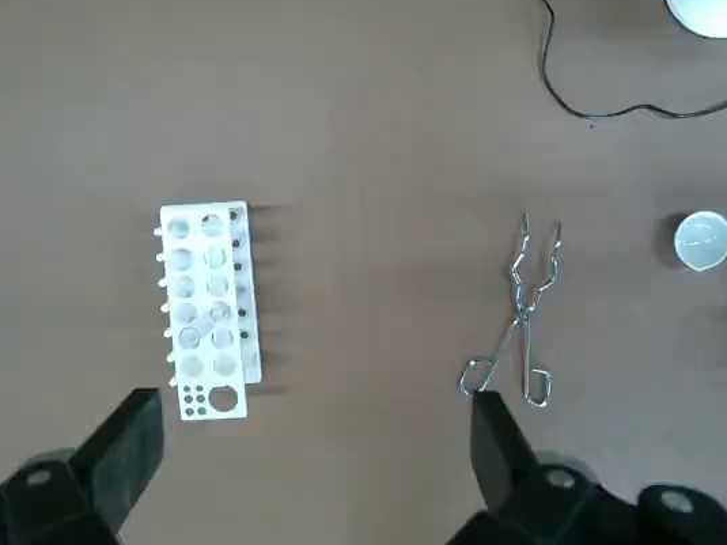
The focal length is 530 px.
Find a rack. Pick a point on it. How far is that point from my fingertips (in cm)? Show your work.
Where the fingertips would meet: pixel (321, 397), depth ≈ 15.6 cm
Rack: pixel (207, 310), depth ≈ 53.8 cm
Ahead = object depth - fingertip depth = 53.8 - 15.6 = 38.2 cm
Right of the fingertips ≈ -13.6 cm
Down from the fingertips ≈ 3.5 cm
Total distance = sqrt(ahead^2 + right^2 + down^2) = sqrt(38.2^2 + (-13.6)^2 + 3.5^2) = 40.7 cm
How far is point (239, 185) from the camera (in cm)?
61.8
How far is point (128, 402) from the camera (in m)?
0.13
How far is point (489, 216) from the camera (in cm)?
62.0
